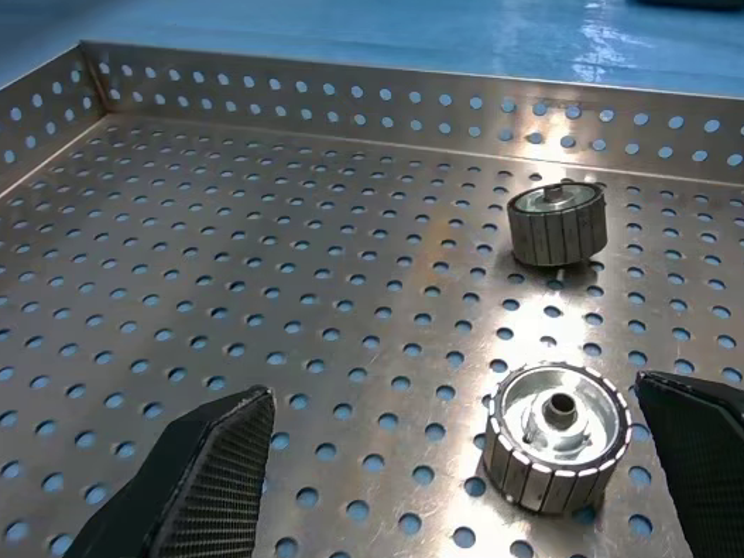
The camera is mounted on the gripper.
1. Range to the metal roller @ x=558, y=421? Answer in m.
0.167 m from the camera.
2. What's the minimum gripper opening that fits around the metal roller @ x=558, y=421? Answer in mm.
It measures about 41 mm.
